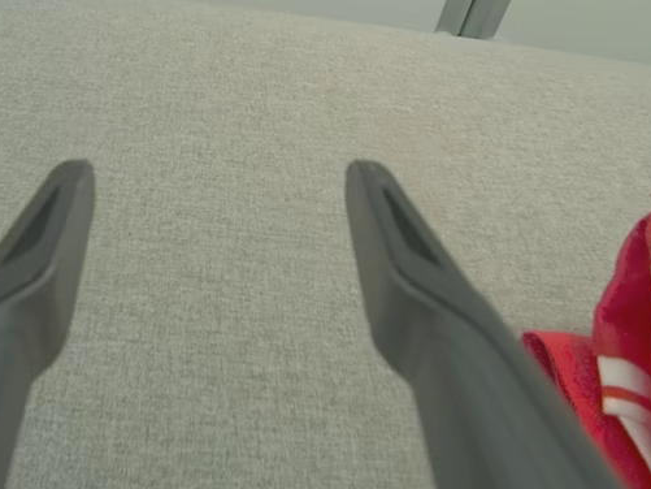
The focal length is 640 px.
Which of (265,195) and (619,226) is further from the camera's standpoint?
(619,226)

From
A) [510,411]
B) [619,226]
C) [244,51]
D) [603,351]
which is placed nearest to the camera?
[510,411]

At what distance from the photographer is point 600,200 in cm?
32.6

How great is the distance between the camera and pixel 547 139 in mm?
358

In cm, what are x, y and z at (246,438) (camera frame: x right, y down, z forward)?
(-2.4, 5.8, 20.0)

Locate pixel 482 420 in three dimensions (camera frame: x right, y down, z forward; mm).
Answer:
(16, 18, 73)

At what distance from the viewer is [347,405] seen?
21.7 cm

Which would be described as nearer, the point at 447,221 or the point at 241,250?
the point at 241,250

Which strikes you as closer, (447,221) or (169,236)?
(169,236)

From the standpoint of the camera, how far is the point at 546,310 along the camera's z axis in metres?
0.267

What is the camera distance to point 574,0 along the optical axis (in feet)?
2.509

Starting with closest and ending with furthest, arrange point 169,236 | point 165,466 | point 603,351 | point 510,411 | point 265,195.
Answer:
point 510,411 < point 165,466 < point 603,351 < point 169,236 < point 265,195

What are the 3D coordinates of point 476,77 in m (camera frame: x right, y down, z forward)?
(0.092, -0.104, 0.407)

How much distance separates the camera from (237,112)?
1.014 feet

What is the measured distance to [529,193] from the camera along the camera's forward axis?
1.041ft

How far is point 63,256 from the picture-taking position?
82 mm

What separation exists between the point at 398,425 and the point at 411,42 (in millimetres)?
296

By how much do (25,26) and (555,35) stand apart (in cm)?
65.2

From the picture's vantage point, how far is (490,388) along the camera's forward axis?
0.075 meters

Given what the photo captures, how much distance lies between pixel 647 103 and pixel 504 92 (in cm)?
10.1

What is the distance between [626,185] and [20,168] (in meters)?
0.288

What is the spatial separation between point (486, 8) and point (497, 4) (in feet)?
0.038

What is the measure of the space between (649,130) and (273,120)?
8.77 inches
